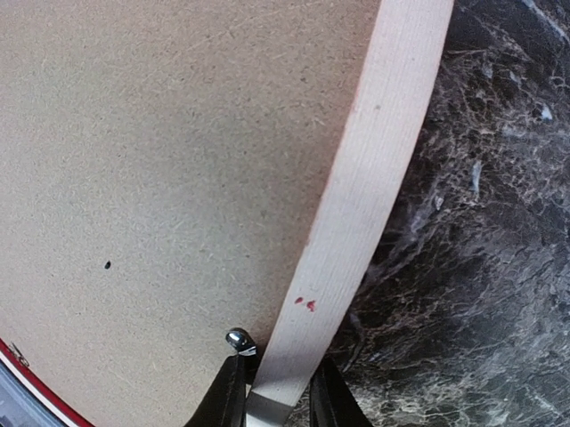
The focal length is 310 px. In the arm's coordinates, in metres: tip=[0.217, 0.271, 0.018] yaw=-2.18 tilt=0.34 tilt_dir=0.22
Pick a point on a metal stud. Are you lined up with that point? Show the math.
Metal stud: at (237, 338)
Going straight down, the gripper lands at: (279, 365)
Error right in the image ~ -0.013 m
Error up in the image ~ 0.010 m
Image right, in the arm's axes = (cos(yaw), sin(yaw)) = (cos(-2.18), sin(-2.18)) = (-0.572, -0.820)
Image up, in the arm's axes = (-sin(yaw), cos(yaw)) = (0.820, -0.572)
Move = error right * image right + error up * image up = -0.013 * (-0.572, -0.820) + 0.010 * (0.820, -0.572) = (0.016, 0.005) m
New position = tip + move = (0.217, 0.271) + (0.016, 0.005) = (0.233, 0.276) m
Length of the move = sqrt(0.016**2 + 0.005**2) = 0.017 m
Lined up (within 0.02 m)? 0.017 < 0.02, so yes
